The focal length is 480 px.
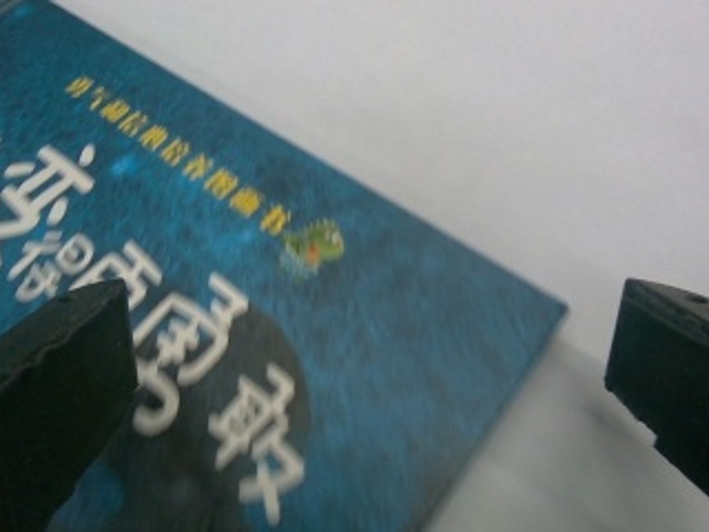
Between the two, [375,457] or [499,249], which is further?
[499,249]

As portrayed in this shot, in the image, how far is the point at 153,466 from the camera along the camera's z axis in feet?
0.29

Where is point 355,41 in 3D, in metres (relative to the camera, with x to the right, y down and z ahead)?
(0.000, -0.083, 0.178)

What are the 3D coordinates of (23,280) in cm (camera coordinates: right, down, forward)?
(-7.8, 0.3, 10.8)

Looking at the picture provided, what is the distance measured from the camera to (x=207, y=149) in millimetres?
138

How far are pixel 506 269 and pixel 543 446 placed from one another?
44 mm

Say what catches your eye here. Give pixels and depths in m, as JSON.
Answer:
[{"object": "book", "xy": [191, 333], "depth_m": 0.101}]

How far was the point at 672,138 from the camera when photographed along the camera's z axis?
0.496ft

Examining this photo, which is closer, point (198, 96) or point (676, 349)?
point (676, 349)

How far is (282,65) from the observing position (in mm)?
172

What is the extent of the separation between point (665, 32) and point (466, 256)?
5.04 inches

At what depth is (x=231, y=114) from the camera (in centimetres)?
14.9

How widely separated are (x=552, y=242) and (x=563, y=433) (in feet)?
0.16

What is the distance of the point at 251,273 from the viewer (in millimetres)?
111

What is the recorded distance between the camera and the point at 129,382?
0.08 m

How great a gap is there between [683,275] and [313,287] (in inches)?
3.75

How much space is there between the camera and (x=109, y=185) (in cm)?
12.8
